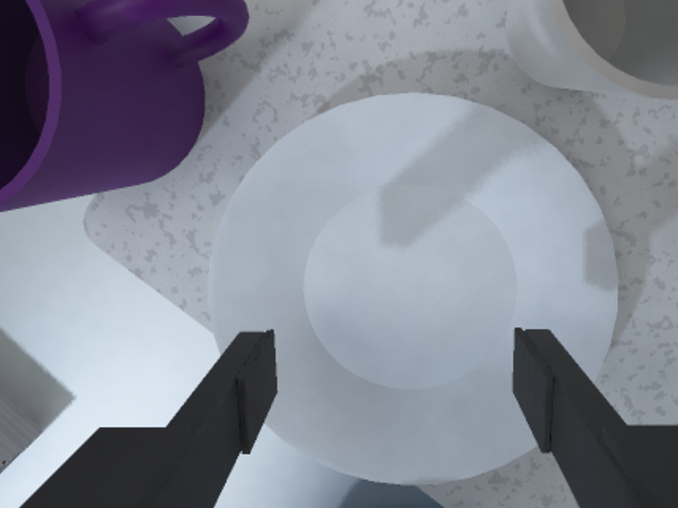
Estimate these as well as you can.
Which is nearer the gripper, the cup at pixel (669, 16) or the plate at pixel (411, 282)?
plate
What translation, sideways and vertical only, points the jaws at the point at (179, 244)? Measure in centimeters. Count right and down as positive.
[-9.5, -2.9]
please estimate depth for the point at (179, 244)
Measure in centimeters.
22.7
